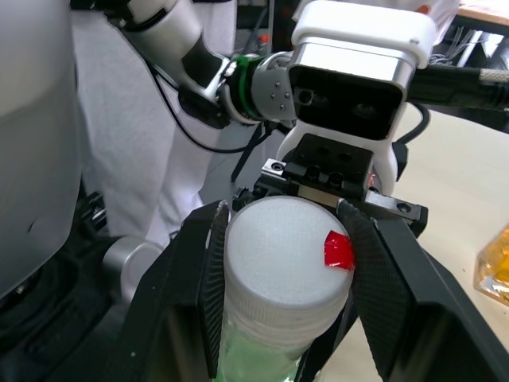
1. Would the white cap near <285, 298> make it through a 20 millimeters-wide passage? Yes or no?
no
